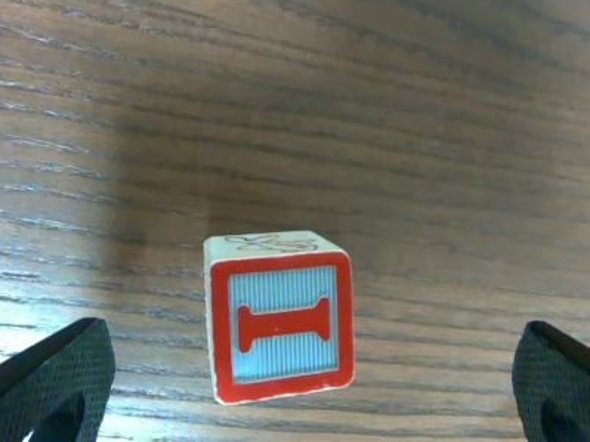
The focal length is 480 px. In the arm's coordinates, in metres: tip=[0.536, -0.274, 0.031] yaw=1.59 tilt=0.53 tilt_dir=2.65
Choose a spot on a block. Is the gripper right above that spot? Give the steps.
Block: at (278, 274)
Spot straight below the gripper: (300, 340)
Gap right in the image: about -0.005 m
Gap up in the image: about 0.014 m
Image right, in the arm's axes = (cos(yaw), sin(yaw)) = (cos(1.59), sin(1.59)) = (-0.019, 1.000)
Image up, in the arm's axes = (-sin(yaw), cos(yaw)) = (-1.000, -0.019)
Move = gap right * image right + gap up * image up = -0.005 * (-0.019, 1.000) + 0.014 * (-1.000, -0.019) = (-0.014, -0.005) m
New position = tip + move = (0.536, -0.274) + (-0.014, -0.005) = (0.522, -0.279) m
Distance to move = sqrt((-0.014)^2 + (-0.005)^2) = 0.015 m
Lined up (within 0.02 m)? 0.015 < 0.02, so yes
